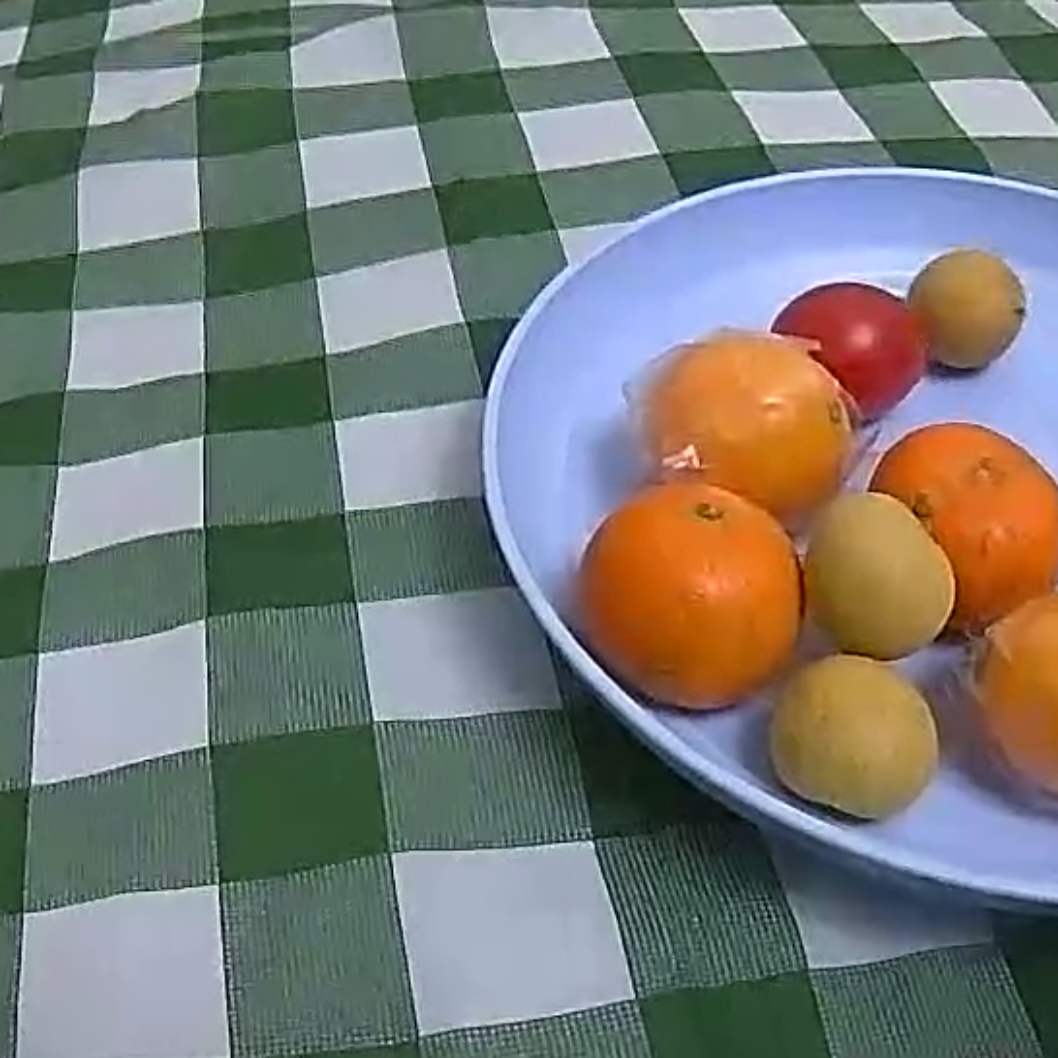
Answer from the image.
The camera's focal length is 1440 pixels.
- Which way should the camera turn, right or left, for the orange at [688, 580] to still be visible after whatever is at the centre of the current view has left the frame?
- Right.
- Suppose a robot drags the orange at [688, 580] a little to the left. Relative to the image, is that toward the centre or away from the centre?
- Toward the centre.
